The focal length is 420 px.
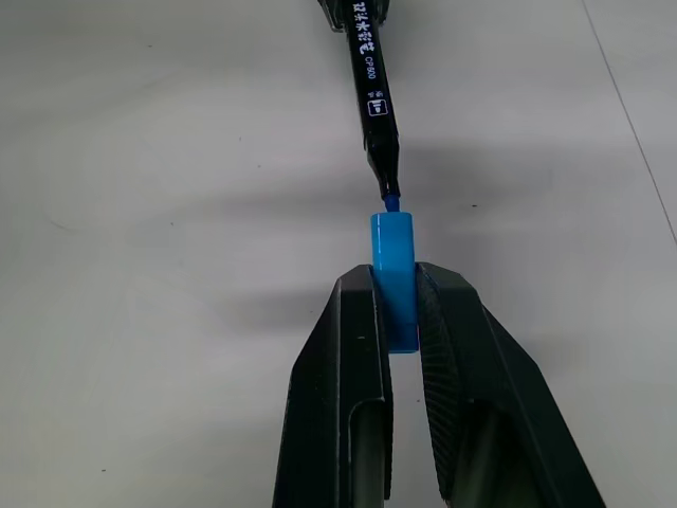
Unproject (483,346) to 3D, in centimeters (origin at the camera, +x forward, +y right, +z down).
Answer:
(6.7, 2.4, 1.5)

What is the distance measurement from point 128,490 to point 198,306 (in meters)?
0.060

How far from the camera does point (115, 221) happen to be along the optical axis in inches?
6.01

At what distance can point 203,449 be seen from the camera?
0.132 metres

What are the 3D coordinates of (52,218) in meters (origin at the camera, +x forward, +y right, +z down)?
(0.148, -0.101, -0.013)

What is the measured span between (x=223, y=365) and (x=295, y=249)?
5.1 cm

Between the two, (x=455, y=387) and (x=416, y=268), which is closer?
(x=455, y=387)

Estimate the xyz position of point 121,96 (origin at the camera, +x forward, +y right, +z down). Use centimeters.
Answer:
(16.9, -8.6, -6.4)

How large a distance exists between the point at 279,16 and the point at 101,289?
0.142 metres

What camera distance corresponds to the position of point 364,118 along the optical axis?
130mm

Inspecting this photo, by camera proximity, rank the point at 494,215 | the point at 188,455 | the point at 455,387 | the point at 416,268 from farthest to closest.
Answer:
1. the point at 494,215
2. the point at 188,455
3. the point at 416,268
4. the point at 455,387

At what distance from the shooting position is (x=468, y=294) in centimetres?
7.6

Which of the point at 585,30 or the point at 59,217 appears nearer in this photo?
the point at 59,217

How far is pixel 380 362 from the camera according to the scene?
6.6cm

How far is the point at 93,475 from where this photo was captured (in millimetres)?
126

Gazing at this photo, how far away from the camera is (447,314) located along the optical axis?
7.2 centimetres

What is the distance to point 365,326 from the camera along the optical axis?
2.82 inches

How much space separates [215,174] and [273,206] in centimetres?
2.7

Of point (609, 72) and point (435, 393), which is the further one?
point (609, 72)

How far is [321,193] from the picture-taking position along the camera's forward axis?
0.172 m

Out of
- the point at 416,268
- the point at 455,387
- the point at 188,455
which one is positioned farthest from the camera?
the point at 188,455

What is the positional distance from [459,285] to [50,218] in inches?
5.68

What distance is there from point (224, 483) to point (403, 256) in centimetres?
9.3
